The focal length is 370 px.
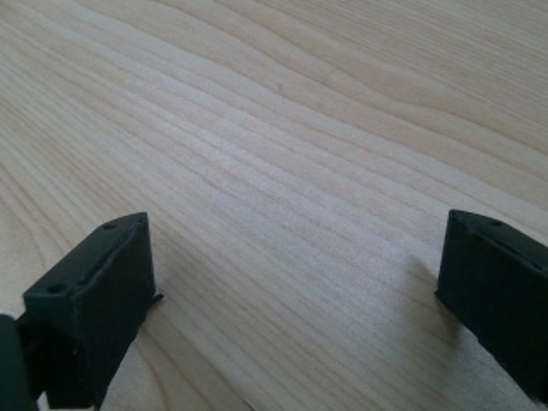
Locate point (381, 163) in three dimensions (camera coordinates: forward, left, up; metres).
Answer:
(0.125, -0.036, 0.014)

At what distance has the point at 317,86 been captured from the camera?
142 millimetres

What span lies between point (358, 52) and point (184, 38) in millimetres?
72

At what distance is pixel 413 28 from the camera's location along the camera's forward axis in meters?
0.16

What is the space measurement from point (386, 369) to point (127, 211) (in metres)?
0.09

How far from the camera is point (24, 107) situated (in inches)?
5.27

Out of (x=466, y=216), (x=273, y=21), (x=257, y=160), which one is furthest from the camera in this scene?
(x=273, y=21)

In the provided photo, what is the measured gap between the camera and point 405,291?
0.343 feet

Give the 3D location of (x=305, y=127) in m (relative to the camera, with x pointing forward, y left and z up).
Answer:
(0.132, -0.011, 0.028)

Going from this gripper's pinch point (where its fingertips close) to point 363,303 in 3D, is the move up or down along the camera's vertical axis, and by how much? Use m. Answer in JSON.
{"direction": "down", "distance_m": 0.021}

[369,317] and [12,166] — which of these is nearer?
[369,317]

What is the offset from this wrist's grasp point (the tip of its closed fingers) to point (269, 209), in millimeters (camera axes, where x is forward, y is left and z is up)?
(3, 7, 5)

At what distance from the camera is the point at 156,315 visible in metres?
0.10

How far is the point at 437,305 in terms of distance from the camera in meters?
0.10

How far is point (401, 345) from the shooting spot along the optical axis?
0.10 metres

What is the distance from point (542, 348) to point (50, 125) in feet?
0.49

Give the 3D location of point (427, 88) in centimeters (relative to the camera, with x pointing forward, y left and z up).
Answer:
(14.2, -5.8, 4.5)

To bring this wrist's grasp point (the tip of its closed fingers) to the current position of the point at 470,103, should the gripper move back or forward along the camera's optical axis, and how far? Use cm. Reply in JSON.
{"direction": "forward", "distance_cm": 2.6}

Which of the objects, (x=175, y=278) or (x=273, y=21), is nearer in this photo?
(x=175, y=278)

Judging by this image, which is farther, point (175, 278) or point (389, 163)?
point (389, 163)

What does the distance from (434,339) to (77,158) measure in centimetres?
12.2

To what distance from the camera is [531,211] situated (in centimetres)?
11.8

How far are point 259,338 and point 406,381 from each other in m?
0.04

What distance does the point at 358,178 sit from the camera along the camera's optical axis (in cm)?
12.2

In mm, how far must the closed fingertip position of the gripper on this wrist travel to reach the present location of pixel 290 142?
32

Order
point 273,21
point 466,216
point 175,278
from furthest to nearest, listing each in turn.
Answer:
point 273,21 > point 175,278 > point 466,216

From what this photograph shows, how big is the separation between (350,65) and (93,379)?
0.14m
